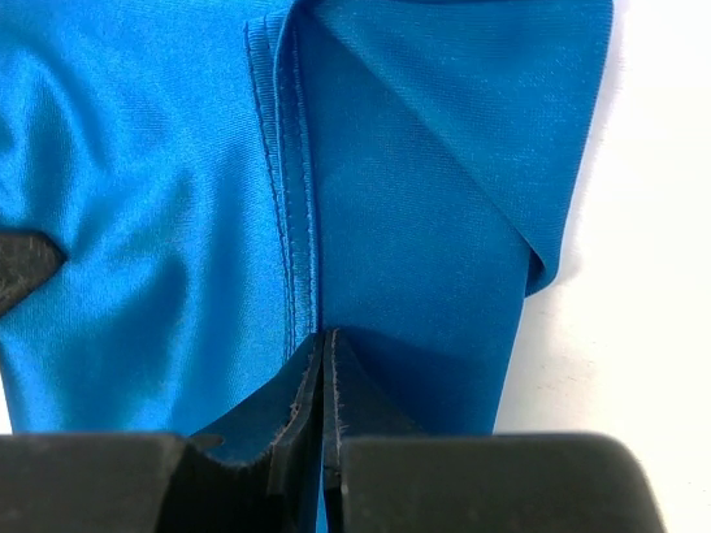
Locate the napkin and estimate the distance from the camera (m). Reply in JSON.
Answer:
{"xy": [147, 183], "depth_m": 0.141}

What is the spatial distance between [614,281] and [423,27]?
6.9 centimetres

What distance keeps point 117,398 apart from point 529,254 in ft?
0.449

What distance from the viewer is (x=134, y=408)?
0.545 feet

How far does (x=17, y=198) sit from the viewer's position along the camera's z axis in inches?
6.12

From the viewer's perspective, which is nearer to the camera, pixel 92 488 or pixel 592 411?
pixel 92 488

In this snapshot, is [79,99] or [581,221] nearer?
[581,221]

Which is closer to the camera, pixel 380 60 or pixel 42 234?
pixel 380 60

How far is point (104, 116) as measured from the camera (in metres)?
0.142

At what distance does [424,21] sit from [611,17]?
0.118 ft

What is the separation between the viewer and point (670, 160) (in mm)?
103

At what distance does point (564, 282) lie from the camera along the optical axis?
0.387 ft

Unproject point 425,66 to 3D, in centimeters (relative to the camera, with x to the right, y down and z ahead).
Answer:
(1.5, -4.3, 11.1)

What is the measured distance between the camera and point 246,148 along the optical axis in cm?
12.9

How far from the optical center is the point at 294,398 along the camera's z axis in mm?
94

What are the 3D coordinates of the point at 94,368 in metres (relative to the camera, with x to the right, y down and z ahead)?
(-0.085, 0.033, 0.165)

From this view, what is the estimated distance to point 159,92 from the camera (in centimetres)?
13.4
